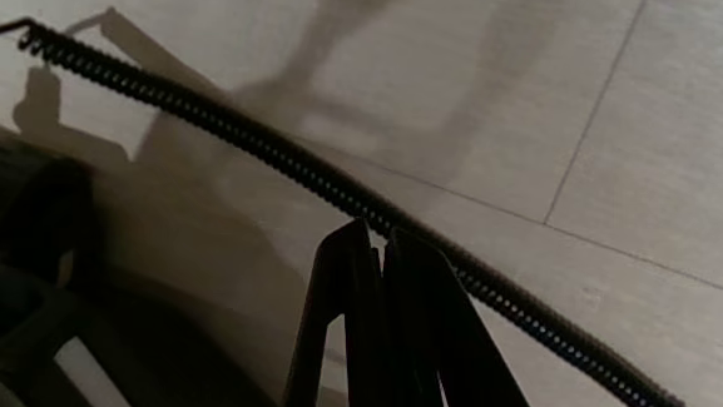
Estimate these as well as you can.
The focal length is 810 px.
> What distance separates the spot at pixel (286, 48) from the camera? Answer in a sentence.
The spot at pixel (286, 48) is at a depth of 52.6cm.
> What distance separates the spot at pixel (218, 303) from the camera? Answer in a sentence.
The spot at pixel (218, 303) is at a depth of 61.2cm.
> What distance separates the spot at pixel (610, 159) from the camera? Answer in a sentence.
The spot at pixel (610, 159) is at a depth of 50.5cm.
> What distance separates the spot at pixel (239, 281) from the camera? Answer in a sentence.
The spot at pixel (239, 281) is at a depth of 60.1cm.
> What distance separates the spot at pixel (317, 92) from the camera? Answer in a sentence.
The spot at pixel (317, 92) is at a depth of 53.3cm.
